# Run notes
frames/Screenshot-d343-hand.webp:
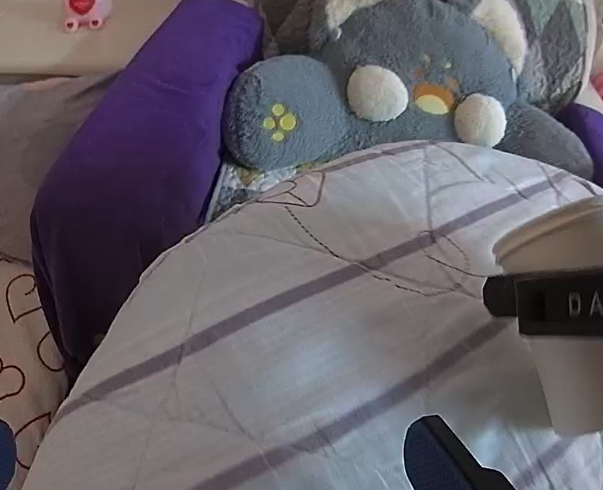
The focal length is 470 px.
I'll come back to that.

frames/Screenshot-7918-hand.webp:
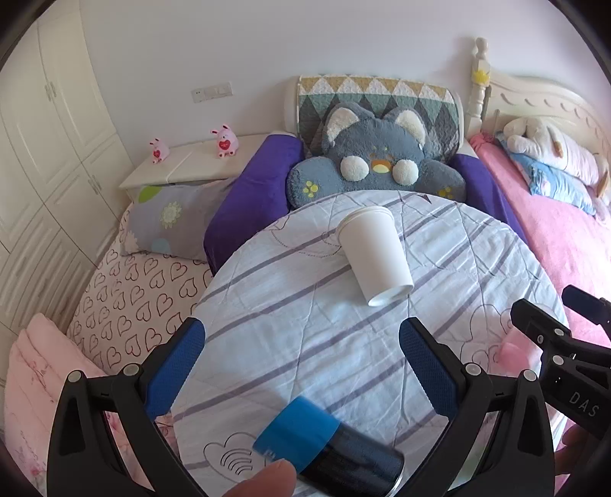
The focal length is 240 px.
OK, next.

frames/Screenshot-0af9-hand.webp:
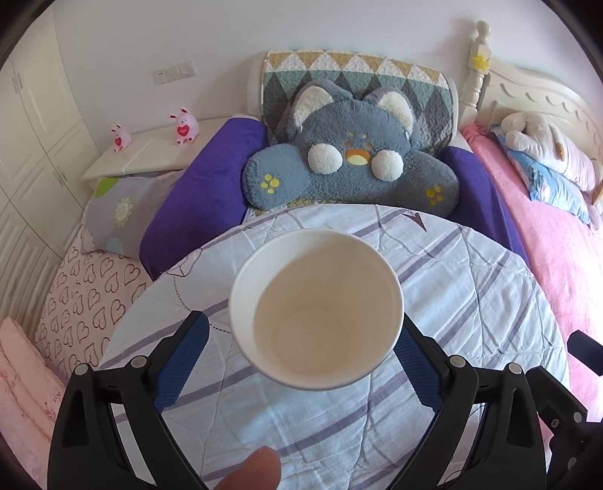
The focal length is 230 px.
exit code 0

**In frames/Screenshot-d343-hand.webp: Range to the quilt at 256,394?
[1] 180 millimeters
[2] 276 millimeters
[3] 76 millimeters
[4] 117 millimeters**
[1] 180 millimeters

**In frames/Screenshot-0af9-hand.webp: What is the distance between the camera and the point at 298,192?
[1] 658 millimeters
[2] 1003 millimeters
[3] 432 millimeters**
[1] 658 millimeters

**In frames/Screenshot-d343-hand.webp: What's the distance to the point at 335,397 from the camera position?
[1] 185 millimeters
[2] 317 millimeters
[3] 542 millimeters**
[1] 185 millimeters

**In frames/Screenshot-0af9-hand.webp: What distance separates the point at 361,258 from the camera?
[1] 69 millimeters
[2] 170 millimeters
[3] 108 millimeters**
[3] 108 millimeters

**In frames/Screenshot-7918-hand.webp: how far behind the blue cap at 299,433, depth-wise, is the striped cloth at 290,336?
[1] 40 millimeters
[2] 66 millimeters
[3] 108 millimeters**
[3] 108 millimeters

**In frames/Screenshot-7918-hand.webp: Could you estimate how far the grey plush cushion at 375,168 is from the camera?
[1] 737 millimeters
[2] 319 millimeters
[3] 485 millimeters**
[1] 737 millimeters

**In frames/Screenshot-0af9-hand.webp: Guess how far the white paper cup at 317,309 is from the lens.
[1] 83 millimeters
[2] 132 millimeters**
[2] 132 millimeters

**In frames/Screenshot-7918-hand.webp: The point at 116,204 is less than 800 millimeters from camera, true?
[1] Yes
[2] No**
[2] No

